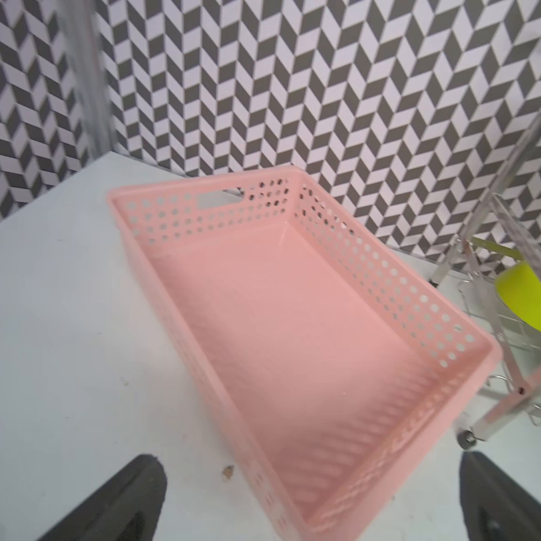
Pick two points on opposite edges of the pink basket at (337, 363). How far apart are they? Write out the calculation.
Physical span ≈ 35.4 cm
Edge pixels: (109, 192), (416, 464)
Apparent span = √((416 - 109)² + (464 - 192)²) = 410 px
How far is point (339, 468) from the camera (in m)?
0.261
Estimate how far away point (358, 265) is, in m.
0.395
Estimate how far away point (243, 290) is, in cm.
36.9
